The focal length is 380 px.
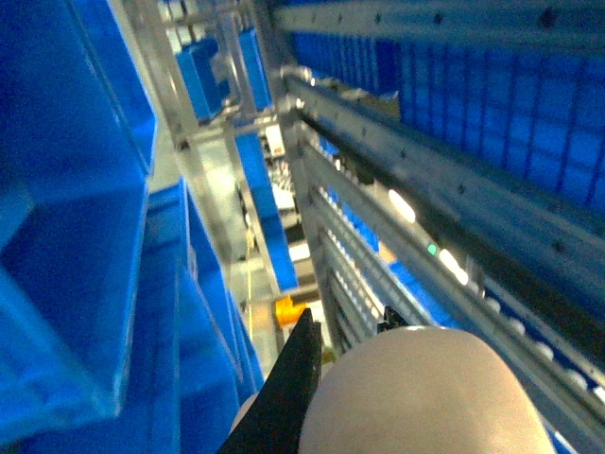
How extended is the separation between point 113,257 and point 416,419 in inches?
17.51

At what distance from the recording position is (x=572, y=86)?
10.85 inches

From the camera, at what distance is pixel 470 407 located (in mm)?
67

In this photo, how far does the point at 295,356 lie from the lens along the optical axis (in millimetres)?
82

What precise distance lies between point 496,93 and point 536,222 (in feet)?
0.41

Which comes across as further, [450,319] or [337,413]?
[450,319]

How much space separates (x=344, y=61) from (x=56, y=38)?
393 mm

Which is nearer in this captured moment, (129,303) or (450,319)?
(129,303)

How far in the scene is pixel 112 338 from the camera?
330 mm

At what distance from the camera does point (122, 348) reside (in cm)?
31.6

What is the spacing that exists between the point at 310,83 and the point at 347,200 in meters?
0.26

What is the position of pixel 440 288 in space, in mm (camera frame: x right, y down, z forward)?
(164, 64, 482)

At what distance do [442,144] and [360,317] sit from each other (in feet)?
1.99

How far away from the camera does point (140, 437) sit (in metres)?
0.39

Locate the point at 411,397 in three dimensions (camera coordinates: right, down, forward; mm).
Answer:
(18, 29, 69)

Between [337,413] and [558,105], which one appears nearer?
[337,413]

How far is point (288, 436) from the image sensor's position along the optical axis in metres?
0.07

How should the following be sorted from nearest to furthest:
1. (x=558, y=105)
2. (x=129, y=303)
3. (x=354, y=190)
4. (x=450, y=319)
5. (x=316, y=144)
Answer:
1. (x=558, y=105)
2. (x=129, y=303)
3. (x=450, y=319)
4. (x=354, y=190)
5. (x=316, y=144)

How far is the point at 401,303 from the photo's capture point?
2.404 feet

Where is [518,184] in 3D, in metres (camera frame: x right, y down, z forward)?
(0.185, -0.047, 0.338)

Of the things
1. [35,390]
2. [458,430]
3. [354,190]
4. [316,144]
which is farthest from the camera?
[316,144]

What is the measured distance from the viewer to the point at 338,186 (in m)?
0.75

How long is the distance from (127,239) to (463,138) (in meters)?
0.41
